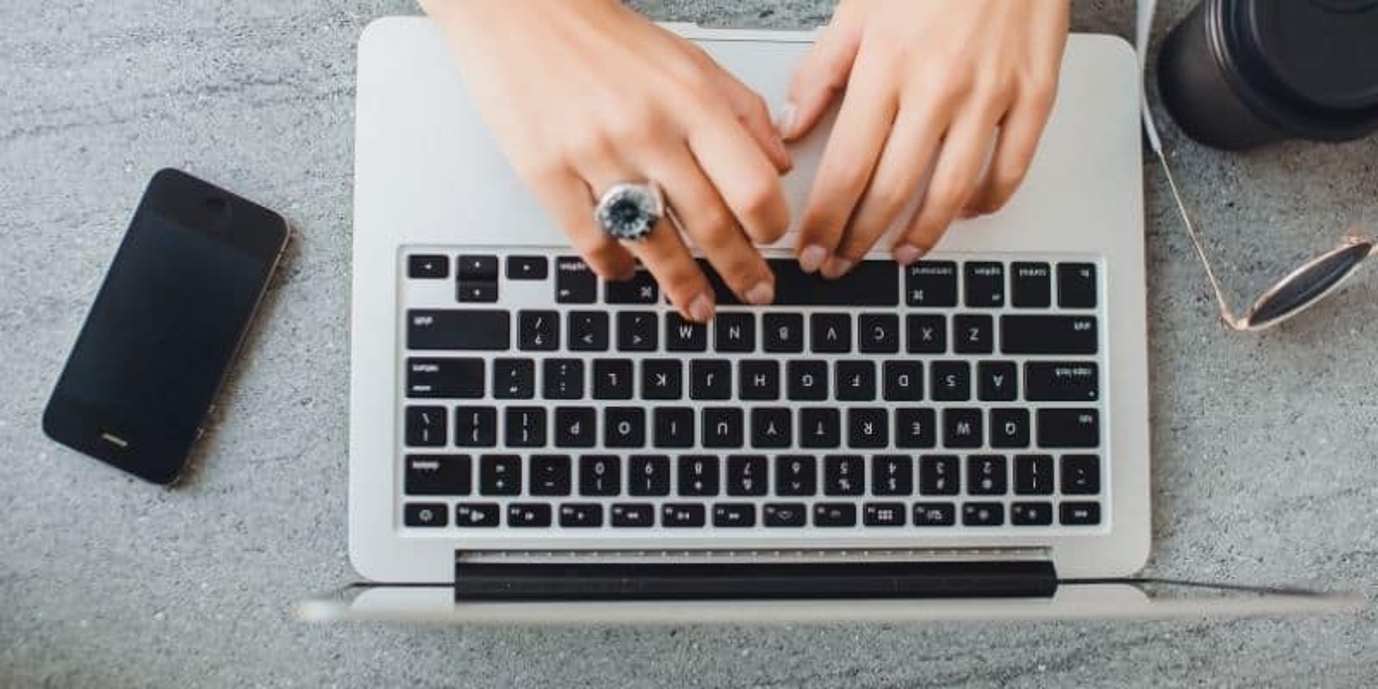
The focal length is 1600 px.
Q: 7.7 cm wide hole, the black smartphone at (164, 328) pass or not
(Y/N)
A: Y.
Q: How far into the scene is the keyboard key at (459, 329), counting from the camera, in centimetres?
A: Somewhere near 61.0 cm.
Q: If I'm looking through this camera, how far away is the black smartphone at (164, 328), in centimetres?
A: Depth: 63.5 cm.
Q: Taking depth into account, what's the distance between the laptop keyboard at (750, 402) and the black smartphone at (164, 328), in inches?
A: Somewhere around 9.3 in.
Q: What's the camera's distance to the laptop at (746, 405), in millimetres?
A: About 618 mm.
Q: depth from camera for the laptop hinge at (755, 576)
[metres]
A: It's about 0.614 m away.
